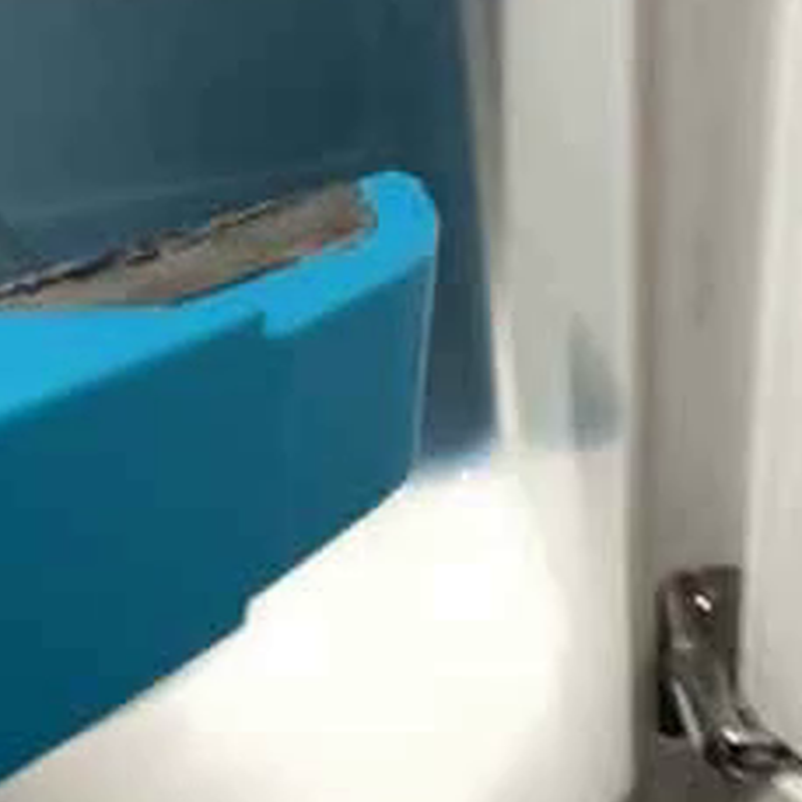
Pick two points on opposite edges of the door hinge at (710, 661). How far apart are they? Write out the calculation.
Real span ≈ 2.9 cm
Opposite edges: (680, 571), (751, 784)
Span in pixels = √((751 − 680)² + (784 − 571)²) = 225 px
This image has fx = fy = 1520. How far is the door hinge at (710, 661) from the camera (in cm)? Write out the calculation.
Depth = focal length × real span / span in pixels = 1520 × 2.9 / 225 = 19.6 cm
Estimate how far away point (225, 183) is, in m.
0.373
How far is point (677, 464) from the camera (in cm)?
19.3
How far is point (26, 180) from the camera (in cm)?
36.5
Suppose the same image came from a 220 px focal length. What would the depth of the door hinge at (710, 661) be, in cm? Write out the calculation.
Depth = focal length × real span / span in pixels = 220 × 2.9 / 225 = 2.8 cm
